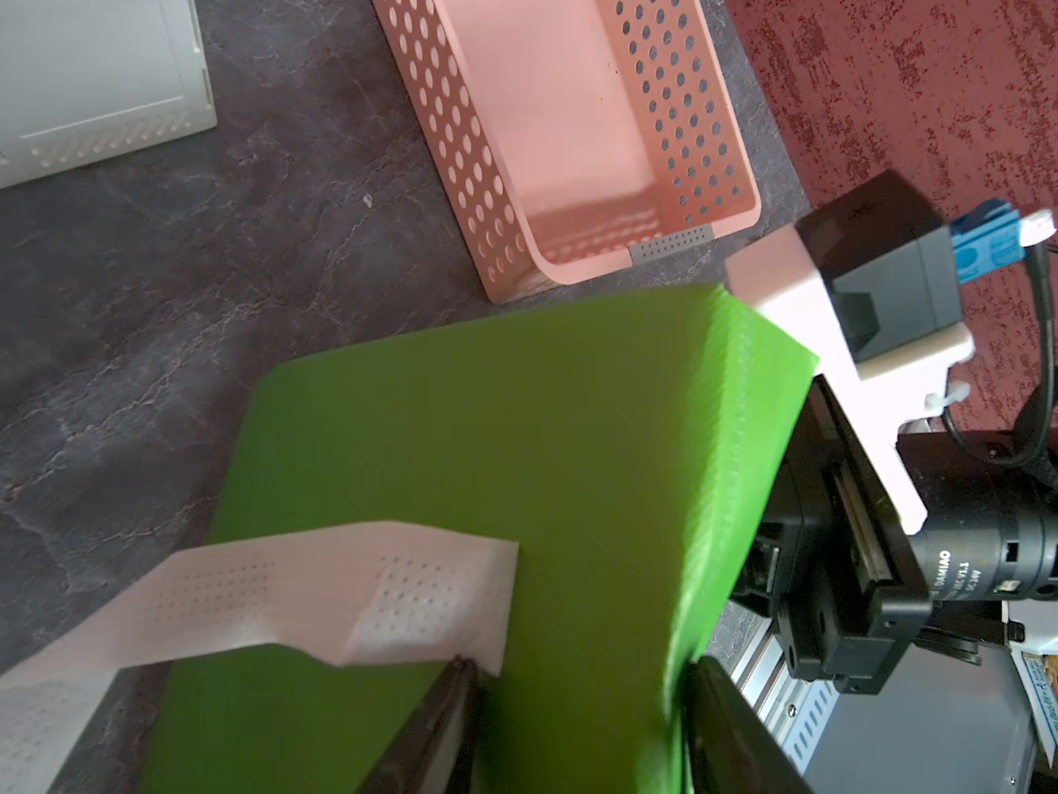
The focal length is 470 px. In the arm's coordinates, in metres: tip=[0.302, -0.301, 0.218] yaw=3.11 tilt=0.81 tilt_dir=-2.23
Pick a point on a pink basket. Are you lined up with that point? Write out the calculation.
Pink basket: pixel (570, 98)
Going straight down, the gripper lands at: (582, 679)
Gap right in the picture ~ 0.112 m, after correcting for the viewing angle (in raw pixels, the point is left of the landing spot)
Gap up in the picture ~ 0.319 m
Picture right, in the arm's axes = (cos(yaw), sin(yaw)) = (cos(3.11), sin(3.11)) = (-1.000, 0.032)
Picture up, in the arm's axes = (-sin(yaw), cos(yaw)) = (-0.032, -1.000)
Move = gap right * picture right + gap up * picture up = 0.112 * (-1.000, 0.032) + 0.319 * (-0.032, -1.000) = (-0.122, -0.315) m
Goal = tip + move = (0.302, -0.301) + (-0.122, -0.315) = (0.180, -0.616) m
Distance to move = sqrt((-0.122)**2 + (-0.315)**2) = 0.338 m
Lined up (within 0.02 m)? 0.338 >= 0.02, so no
